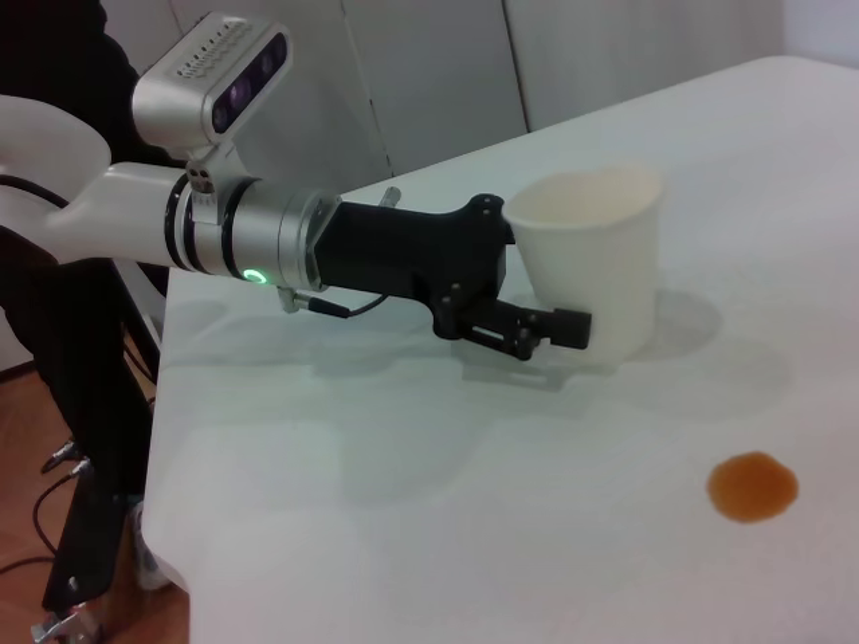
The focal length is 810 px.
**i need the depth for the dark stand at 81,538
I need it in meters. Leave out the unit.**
1.463

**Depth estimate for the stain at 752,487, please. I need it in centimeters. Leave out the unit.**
31.5

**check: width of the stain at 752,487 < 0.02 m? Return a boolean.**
False

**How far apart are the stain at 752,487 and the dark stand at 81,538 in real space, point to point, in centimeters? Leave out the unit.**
141.2

